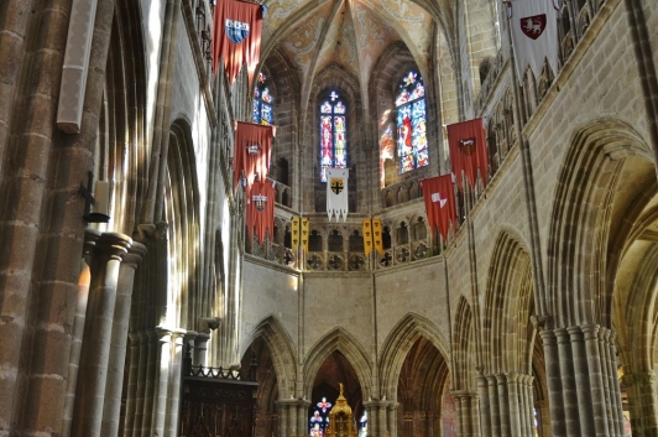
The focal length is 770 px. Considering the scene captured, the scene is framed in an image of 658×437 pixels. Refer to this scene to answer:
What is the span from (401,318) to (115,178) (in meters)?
16.2

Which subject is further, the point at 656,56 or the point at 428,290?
the point at 428,290

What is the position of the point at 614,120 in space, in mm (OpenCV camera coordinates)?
(4594, -1580, 12663)

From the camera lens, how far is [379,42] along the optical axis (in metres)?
28.5

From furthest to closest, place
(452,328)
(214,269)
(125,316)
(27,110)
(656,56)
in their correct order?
(452,328), (214,269), (656,56), (125,316), (27,110)

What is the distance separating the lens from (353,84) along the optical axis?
96.2 ft

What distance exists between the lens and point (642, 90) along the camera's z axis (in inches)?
449

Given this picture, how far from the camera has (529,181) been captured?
16.5 m

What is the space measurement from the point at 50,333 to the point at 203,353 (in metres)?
9.31

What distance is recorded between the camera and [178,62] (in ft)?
39.8

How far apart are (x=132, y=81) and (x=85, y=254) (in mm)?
2567

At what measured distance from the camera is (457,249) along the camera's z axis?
2282cm

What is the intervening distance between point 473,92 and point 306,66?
8322 mm

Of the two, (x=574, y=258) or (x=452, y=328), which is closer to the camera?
(x=574, y=258)

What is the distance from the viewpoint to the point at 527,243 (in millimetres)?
16519

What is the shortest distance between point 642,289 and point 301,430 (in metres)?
10.9

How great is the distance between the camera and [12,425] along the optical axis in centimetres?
559

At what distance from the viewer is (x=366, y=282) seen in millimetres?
25949

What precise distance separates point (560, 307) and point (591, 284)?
2.38 ft

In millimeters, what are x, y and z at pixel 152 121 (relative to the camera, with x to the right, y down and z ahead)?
(-2452, -1343, 10528)

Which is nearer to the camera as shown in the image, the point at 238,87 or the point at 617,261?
the point at 617,261

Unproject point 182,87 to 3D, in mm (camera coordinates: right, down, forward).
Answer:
(-2441, -2185, 12628)

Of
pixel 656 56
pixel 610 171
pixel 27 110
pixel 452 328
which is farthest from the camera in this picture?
pixel 452 328
